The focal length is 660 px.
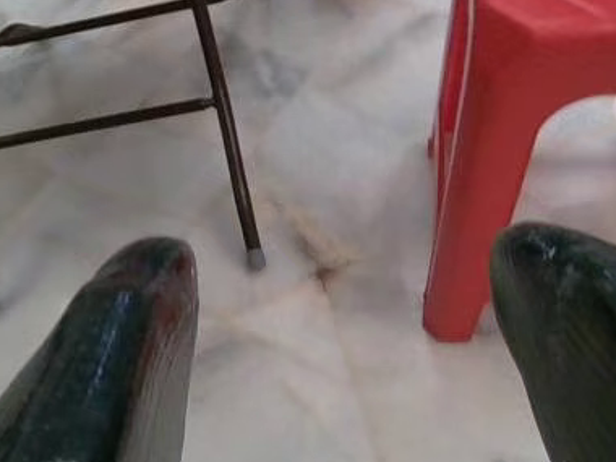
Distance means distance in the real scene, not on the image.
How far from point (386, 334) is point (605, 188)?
0.35m

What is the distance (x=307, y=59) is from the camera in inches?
42.06

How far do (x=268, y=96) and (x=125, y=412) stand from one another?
101.1 cm

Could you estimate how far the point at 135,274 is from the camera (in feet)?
0.25

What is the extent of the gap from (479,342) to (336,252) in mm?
218

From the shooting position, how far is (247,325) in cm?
85.1

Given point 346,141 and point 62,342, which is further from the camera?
point 346,141

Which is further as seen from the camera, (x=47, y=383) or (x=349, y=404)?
(x=349, y=404)

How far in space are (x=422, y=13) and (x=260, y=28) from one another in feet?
0.90

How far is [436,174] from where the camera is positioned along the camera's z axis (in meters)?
0.91

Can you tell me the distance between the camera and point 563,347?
78mm

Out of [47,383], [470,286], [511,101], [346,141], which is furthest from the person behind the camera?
[346,141]

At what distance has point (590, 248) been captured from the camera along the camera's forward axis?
78 mm

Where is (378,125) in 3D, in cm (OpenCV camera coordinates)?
(10.3, -15.3, 97.1)

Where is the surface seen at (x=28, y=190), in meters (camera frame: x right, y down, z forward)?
(-0.447, -0.065, 1.037)

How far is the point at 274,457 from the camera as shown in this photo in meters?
0.75

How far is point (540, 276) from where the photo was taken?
83 millimetres

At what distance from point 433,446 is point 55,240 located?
2.014 ft

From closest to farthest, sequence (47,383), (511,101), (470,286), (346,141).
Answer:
(47,383), (511,101), (470,286), (346,141)

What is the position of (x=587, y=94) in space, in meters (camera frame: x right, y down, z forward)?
(0.192, -0.093, 0.460)

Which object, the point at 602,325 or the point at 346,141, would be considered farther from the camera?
the point at 346,141

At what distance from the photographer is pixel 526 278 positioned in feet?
0.29

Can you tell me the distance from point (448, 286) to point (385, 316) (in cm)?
14.8
